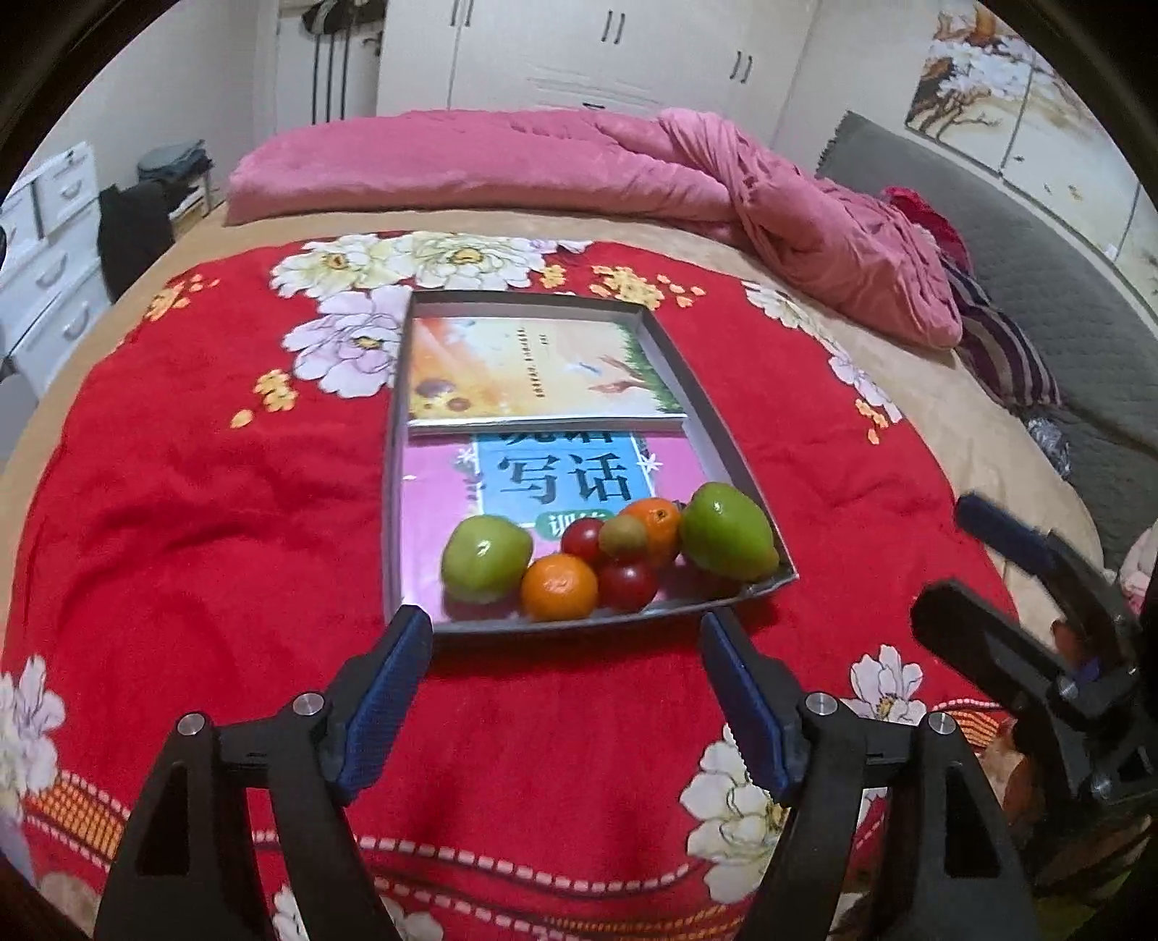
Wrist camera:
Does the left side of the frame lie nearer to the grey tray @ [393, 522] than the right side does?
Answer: yes
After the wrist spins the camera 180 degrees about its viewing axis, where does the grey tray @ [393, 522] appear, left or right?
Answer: right
